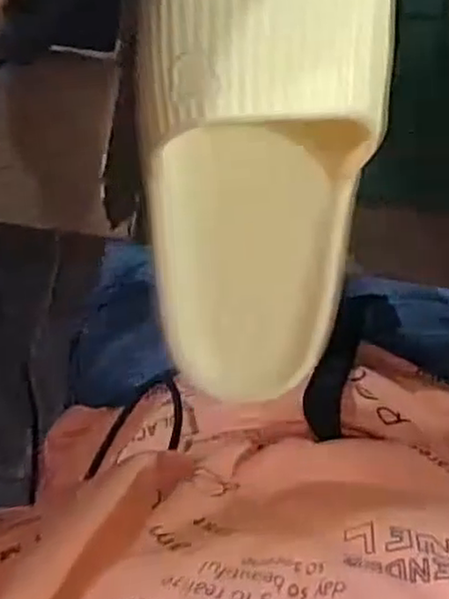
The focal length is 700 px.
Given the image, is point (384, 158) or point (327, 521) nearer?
point (327, 521)

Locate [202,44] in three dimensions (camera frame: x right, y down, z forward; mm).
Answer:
(-9, -99, 266)

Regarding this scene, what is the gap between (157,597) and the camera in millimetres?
256

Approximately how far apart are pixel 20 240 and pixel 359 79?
38.3 cm

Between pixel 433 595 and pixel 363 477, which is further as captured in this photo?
pixel 363 477

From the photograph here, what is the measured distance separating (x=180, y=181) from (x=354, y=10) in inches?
4.11

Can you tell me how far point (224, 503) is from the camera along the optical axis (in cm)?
33.5

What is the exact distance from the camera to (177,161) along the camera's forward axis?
0.997 ft

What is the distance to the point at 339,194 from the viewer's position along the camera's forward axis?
1.009 ft

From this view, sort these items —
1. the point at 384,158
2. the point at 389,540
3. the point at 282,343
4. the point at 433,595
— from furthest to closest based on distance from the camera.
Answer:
1. the point at 384,158
2. the point at 282,343
3. the point at 389,540
4. the point at 433,595

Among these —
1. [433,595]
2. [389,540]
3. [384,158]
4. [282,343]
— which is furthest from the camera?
[384,158]

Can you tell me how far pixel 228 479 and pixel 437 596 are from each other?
11.7 cm

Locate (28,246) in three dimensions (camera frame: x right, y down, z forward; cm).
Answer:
(-15.5, -4.4, 57.9)

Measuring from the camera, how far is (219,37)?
262 mm

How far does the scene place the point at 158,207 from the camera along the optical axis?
0.314 meters

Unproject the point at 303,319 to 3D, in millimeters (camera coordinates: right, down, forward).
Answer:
(37, 9, 332)

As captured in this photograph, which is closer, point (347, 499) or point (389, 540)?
point (389, 540)

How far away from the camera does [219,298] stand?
0.332 meters

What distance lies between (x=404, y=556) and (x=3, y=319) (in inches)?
15.14

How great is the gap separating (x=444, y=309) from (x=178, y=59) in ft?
1.034

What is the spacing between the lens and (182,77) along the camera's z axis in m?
0.273

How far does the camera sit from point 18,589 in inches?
10.03

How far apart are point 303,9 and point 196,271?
128mm
